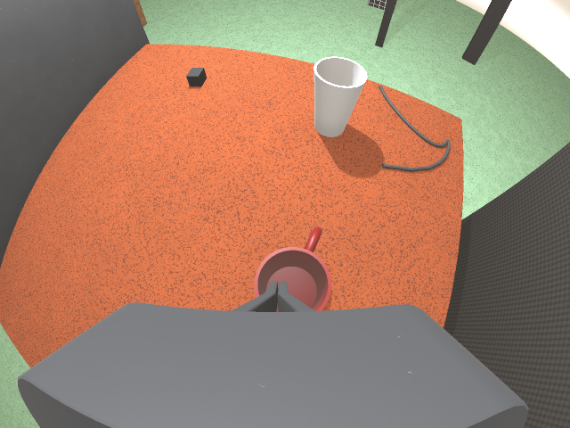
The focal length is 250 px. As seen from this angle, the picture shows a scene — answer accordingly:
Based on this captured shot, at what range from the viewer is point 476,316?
0.478m

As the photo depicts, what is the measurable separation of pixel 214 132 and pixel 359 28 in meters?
1.967

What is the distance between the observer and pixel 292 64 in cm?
44.8

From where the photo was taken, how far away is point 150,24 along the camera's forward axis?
175.9 centimetres

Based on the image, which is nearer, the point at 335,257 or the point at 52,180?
the point at 335,257

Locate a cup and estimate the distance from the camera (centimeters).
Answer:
[336, 97], 28.9 centimeters

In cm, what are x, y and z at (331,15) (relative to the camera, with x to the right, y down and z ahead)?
(38.2, -170.5, 167.7)

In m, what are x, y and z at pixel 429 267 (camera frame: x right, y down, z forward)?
(0.197, 0.074, 0.301)

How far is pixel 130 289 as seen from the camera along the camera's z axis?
294 mm

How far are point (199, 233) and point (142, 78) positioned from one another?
41.6 cm

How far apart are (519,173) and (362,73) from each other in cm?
162.2

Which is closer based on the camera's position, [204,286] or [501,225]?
[204,286]

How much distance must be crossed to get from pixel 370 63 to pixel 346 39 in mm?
330

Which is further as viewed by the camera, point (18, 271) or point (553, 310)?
point (18, 271)

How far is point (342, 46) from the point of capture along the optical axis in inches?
57.89

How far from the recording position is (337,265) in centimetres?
30.6

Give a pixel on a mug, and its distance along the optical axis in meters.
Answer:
(297,274), 0.299 meters

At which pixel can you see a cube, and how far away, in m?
(196, 77), 0.406 m

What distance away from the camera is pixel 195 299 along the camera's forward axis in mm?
292

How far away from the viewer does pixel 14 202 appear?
1.044 ft
